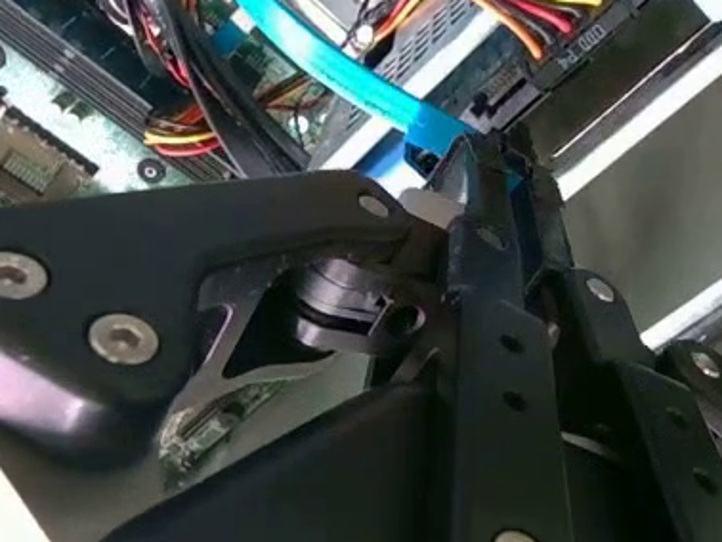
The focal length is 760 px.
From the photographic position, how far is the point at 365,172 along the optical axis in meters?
0.175

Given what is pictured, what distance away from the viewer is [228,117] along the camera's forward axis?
242 mm

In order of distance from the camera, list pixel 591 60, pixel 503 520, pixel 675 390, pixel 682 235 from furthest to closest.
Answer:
pixel 682 235
pixel 591 60
pixel 675 390
pixel 503 520

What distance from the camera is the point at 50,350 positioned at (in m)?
0.068

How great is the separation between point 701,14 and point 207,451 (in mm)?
367

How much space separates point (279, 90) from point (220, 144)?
2.7cm

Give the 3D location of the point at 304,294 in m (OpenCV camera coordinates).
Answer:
(-0.008, 0.003, 0.107)

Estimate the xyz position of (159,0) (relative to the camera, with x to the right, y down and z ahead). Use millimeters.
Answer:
(-61, -82, 234)

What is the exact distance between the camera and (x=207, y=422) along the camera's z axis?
422 millimetres

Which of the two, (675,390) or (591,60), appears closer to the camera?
(675,390)

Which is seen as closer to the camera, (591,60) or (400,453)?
(400,453)

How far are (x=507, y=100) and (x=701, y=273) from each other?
8.8 centimetres

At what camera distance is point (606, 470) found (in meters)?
0.087

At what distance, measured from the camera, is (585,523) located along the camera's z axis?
0.258 feet

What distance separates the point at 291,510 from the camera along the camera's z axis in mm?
67

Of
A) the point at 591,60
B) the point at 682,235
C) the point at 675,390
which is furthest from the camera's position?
the point at 682,235

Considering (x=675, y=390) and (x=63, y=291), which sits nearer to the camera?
(x=63, y=291)

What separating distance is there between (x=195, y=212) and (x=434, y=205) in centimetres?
4.6

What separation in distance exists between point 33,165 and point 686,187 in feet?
0.874

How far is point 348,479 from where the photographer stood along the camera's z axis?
0.073 metres

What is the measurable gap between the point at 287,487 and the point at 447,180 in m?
0.081

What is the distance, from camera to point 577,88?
0.511 ft

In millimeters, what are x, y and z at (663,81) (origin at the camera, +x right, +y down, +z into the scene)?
(64, -40, 152)
